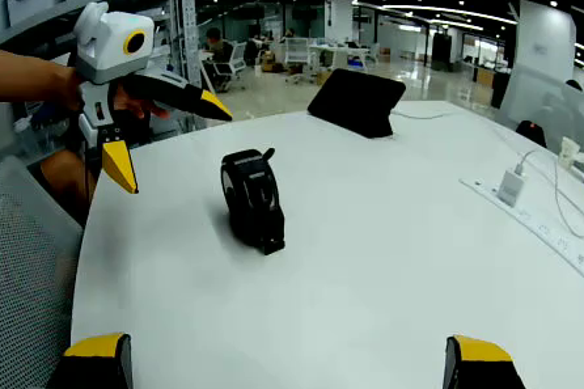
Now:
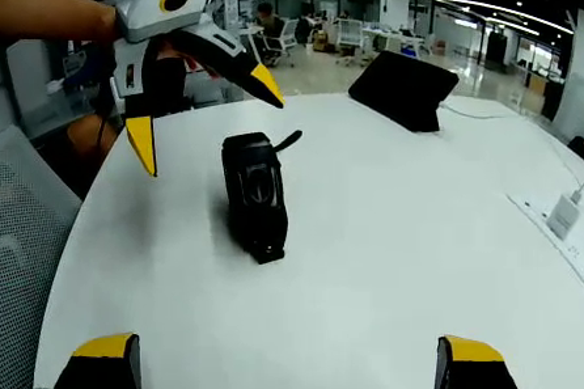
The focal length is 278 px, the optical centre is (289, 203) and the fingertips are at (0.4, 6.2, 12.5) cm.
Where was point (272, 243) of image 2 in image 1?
[274, 237]
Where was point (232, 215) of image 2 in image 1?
[233, 220]
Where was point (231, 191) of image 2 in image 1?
[231, 200]
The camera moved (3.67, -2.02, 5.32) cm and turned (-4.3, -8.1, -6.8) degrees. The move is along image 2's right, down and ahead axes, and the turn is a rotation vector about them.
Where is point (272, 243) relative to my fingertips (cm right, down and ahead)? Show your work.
Match in image 1: (274, 237)
Lens distortion: small
With the camera's turn undone = (274, 237) rotated by (4.3, 8.1, 6.8) degrees = (311, 216)
Parallax in x = 311 - 272 = 39 px
Pixels from centre = 311 - 289 = 22 px
Depth = (focal length * move right - pixels from centre * move ahead) / parallax = (278 * 3.67 - 22 * 5.32) / 39 = (1020.26 - 117.04) / 39 = 903.22 / 39 = 23.2 cm
Right of the camera = (x - centre x) * depth / focal length = (272 - 289) * 23.2 / 278 = -1.4 cm
Down from the camera = (y - centre y) * depth / focal length = (243 - 203) * 23.2 / 278 = 3.3 cm
From the fingertips = (right, down, depth) - fingertips = (-1.4, 3.3, 23.2) - (0.4, 6.2, 12.5) = (-1.8, -2.9, 10.7) cm
If I closed now, would that point be between the fingertips? no
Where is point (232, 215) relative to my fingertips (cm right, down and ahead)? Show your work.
Match in image 1: (233, 220)
Lens distortion: small
With the camera's turn undone = (233, 220) rotated by (4.3, 8.1, 6.8) degrees = (273, 195)
Parallax in x = 273 - 232 = 41 px
Pixels from centre = 273 - 289 = -16 px
Depth = (focal length * move right - pixels from centre * move ahead) / parallax = (278 * 3.67 - (-16) * 5.32) / 41 = (1020.26 - (-85.12)) / 41 = 1105.38 / 41 = 27.0 cm
Right of the camera = (x - centre x) * depth / focal length = (232 - 289) * 27.0 / 278 = -5.5 cm
Down from the camera = (y - centre y) * depth / focal length = (215 - 203) * 27.0 / 278 = 1.2 cm
From the fingertips = (right, down, depth) - fingertips = (-5.5, 1.2, 27.0) - (0.4, 6.2, 12.5) = (-5.9, -5.0, 14.5) cm
If I closed now, would that point be between the fingertips? no
